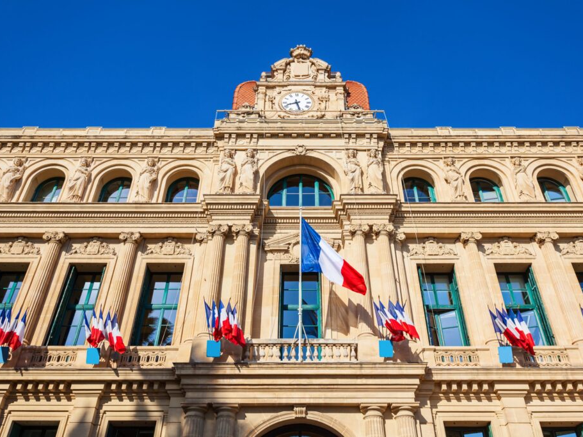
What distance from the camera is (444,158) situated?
2334cm

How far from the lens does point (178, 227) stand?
67.8ft

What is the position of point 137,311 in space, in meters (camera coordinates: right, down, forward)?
(-5.61, 3.41, 18.68)

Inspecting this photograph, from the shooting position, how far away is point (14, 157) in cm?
2372

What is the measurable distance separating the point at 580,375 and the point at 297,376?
8.84m

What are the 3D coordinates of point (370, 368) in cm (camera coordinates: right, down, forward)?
(242, 458, 1548)

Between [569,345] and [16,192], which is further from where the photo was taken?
[16,192]

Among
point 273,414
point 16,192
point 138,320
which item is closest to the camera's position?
point 273,414

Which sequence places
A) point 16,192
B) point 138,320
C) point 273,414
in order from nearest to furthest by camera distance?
point 273,414 → point 138,320 → point 16,192

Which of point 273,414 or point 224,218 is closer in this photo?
point 273,414

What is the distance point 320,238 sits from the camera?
1858 cm

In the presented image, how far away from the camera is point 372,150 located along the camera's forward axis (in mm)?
22684

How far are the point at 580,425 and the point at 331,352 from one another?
8.02 m

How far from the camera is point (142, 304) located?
19067 millimetres

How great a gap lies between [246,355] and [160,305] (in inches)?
181

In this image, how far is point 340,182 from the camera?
22.0 m

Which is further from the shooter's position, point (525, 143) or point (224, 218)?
point (525, 143)

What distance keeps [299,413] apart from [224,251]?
676cm

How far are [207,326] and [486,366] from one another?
30.4 feet

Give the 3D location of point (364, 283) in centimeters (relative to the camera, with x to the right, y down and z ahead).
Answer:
(251, 224, 1748)

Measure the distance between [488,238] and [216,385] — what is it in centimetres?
1213

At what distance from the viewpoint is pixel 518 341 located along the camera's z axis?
16.2 metres

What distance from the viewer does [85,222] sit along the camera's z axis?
20.8m
